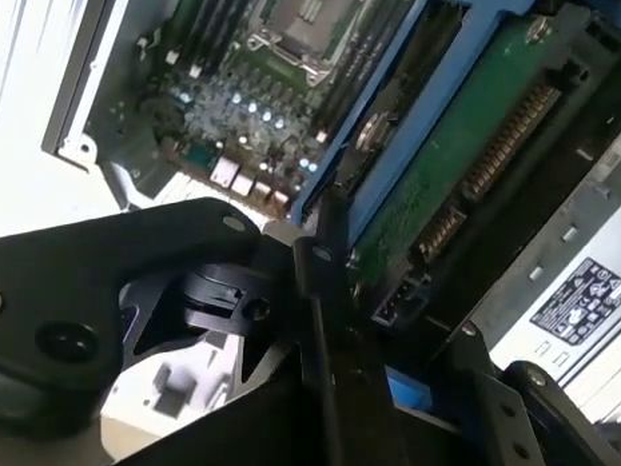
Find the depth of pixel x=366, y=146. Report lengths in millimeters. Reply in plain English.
Pixel x=366, y=146 is at a depth of 180 mm.
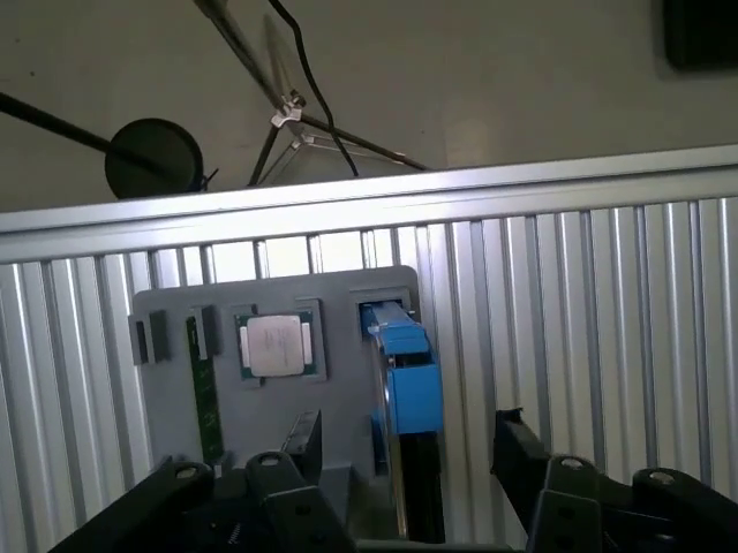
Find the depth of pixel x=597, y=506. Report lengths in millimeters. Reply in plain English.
Pixel x=597, y=506 is at a depth of 85 mm.
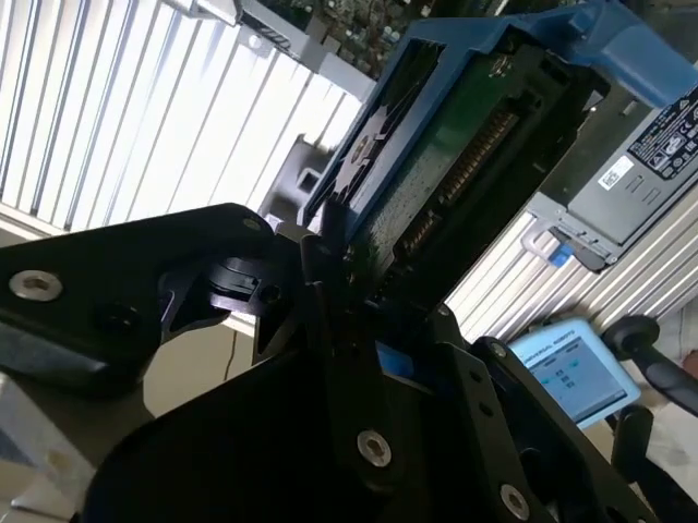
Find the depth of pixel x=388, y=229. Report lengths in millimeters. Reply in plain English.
Pixel x=388, y=229 is at a depth of 119 mm.
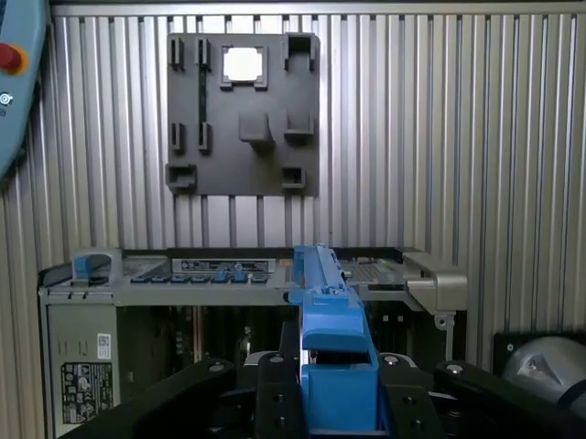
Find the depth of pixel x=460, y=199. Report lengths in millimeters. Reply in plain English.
Pixel x=460, y=199 is at a depth of 515 mm.
